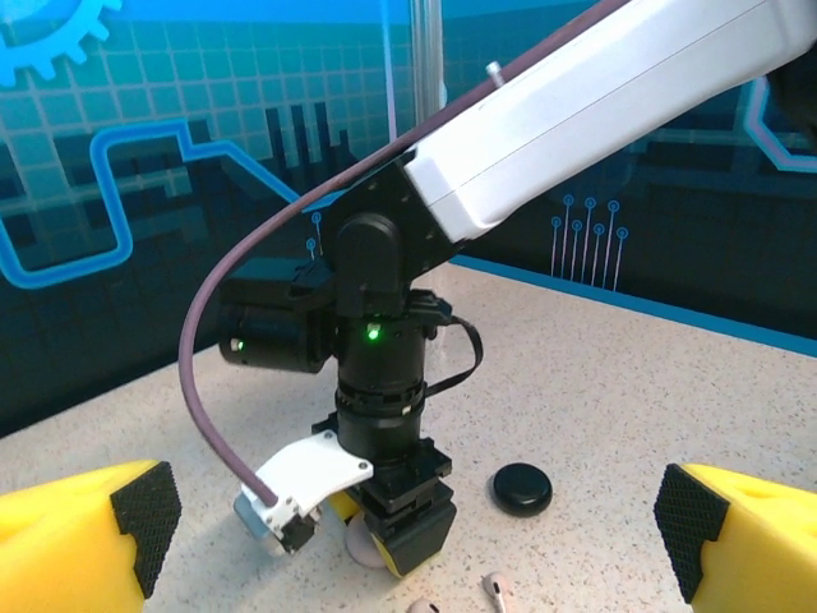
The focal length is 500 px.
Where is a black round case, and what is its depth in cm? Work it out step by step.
Pixel: (522, 489)
Edges: (489, 489), (552, 489)
Apparent size = 552 - 489 = 63 px
True size ≈ 5.0 cm
Distance = focal length · true size / apparent size = 500 · 5.0 / 63 = 39.7 cm
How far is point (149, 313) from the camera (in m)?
0.646
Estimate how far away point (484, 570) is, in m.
0.360
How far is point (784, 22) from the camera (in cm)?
19.6
